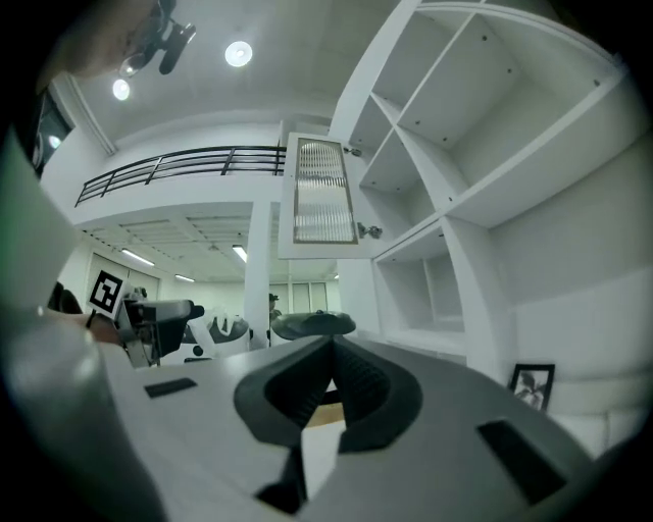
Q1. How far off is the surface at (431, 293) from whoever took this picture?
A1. 514 mm.

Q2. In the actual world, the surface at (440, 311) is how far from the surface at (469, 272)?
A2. 340 mm.

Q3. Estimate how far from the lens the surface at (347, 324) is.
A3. 856 mm.

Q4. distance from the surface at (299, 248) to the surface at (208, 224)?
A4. 2946 mm.

